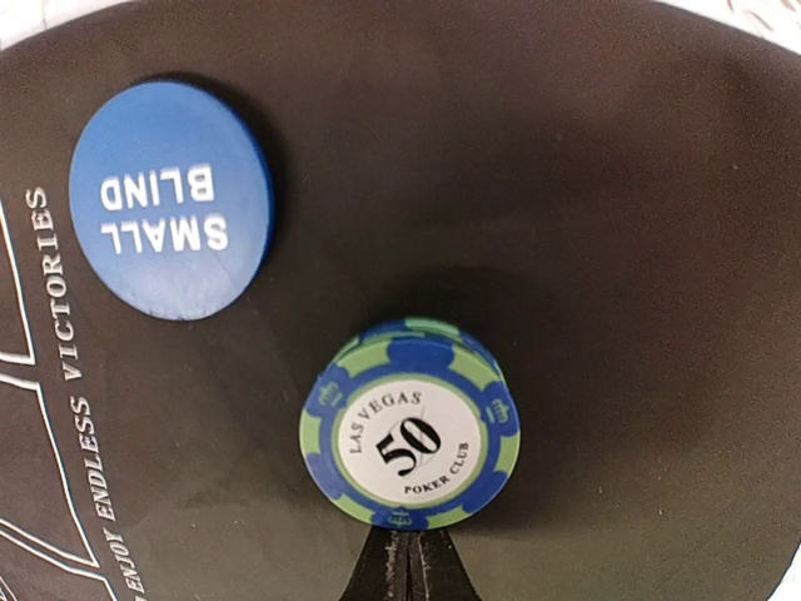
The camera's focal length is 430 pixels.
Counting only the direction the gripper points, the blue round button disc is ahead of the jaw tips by 1.1 cm.
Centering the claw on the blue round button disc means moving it 4.5 cm left and 7.6 cm up.
